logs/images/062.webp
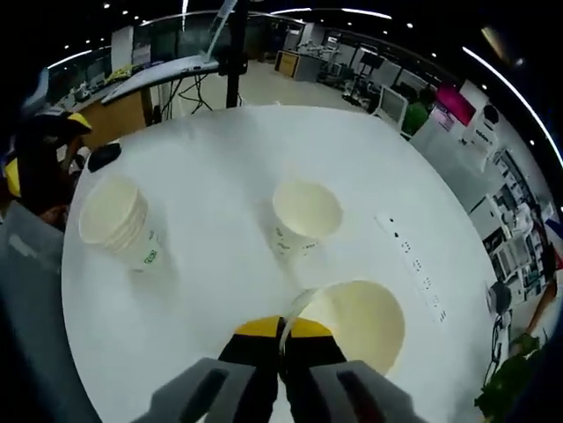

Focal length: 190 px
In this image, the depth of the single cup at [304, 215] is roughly 17.5 cm.
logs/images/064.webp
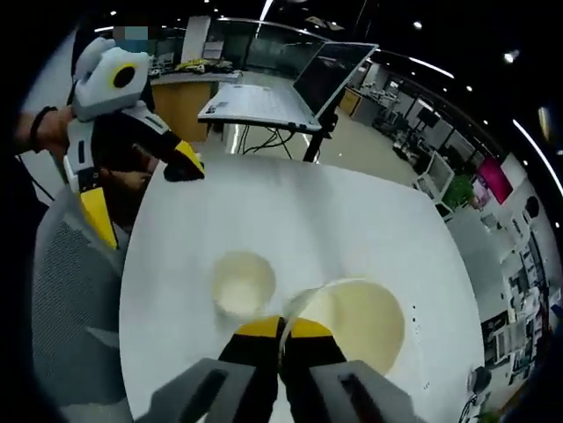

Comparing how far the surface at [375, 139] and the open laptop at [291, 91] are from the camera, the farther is the surface at [375, 139].
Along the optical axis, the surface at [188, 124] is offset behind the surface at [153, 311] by 120.3 cm.
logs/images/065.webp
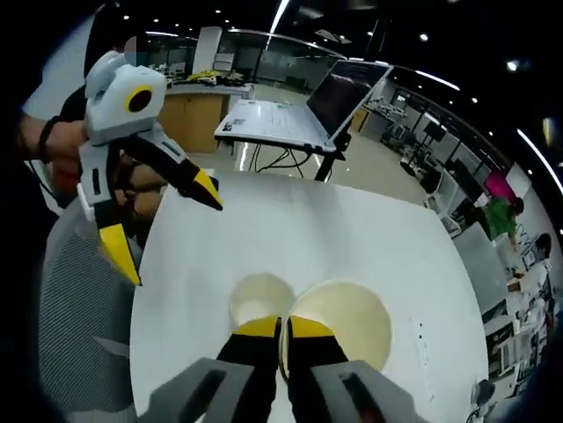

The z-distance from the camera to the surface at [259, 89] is 381.7 cm.
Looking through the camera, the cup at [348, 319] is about 13.3 cm away.
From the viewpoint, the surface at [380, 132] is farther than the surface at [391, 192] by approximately 142.8 cm.
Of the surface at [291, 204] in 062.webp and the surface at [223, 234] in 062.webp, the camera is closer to the surface at [291, 204] in 062.webp.
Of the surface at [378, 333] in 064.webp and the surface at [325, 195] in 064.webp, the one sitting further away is the surface at [325, 195] in 064.webp.
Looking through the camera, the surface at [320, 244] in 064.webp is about 37.6 cm away.
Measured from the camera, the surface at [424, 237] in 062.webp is 32.7 cm away.
